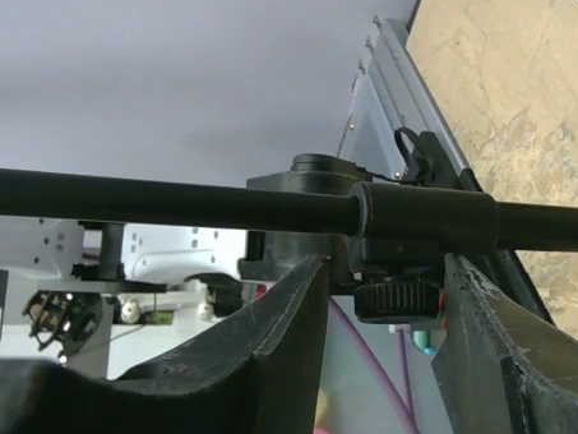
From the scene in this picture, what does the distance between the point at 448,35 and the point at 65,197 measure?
1.277ft

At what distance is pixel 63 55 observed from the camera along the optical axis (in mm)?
603

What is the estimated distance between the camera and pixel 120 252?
1.726ft

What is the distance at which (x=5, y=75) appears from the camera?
0.614 meters

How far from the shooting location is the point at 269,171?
0.728 meters

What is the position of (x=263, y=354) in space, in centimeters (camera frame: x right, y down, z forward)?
(-0.3, 2.0, 8.3)

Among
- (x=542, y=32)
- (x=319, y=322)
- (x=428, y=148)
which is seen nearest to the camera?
(x=319, y=322)

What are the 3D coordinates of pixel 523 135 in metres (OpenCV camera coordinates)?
(0.147, -0.051, 0.327)

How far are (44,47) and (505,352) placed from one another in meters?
0.616

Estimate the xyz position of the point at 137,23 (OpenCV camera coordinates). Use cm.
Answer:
(-15.0, -19.5, 58.4)

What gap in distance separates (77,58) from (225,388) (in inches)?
23.96

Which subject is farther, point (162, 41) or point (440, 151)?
point (162, 41)

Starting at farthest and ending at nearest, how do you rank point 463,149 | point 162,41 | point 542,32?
point 162,41, point 463,149, point 542,32

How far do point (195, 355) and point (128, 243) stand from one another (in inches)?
17.72

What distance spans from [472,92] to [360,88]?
257 mm

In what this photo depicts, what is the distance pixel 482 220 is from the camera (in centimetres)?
14.2

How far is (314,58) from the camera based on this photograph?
0.621 meters

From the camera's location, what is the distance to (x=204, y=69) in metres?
0.622

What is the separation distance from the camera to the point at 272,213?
0.136 metres

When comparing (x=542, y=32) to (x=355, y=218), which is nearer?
(x=355, y=218)

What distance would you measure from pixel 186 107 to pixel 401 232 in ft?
1.806

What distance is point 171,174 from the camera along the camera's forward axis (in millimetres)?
717

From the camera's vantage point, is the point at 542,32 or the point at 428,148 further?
the point at 428,148
